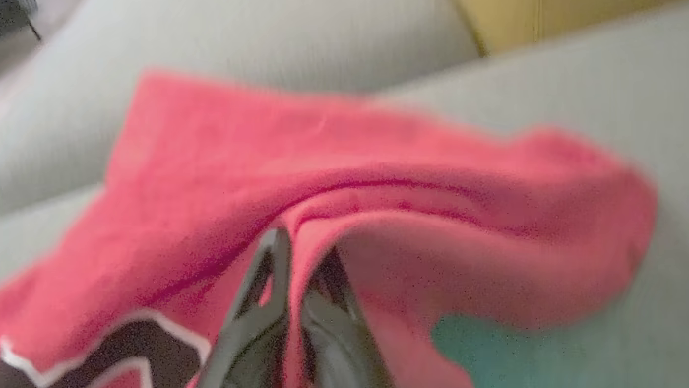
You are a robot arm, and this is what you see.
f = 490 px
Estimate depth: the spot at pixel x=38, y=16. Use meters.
2.104 m
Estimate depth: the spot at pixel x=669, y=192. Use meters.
0.202 m
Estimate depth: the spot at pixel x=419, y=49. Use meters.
0.442 m
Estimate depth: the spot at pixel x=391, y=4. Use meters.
0.467 m
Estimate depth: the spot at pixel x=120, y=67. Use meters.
0.505 m
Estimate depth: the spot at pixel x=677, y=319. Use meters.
0.167 m
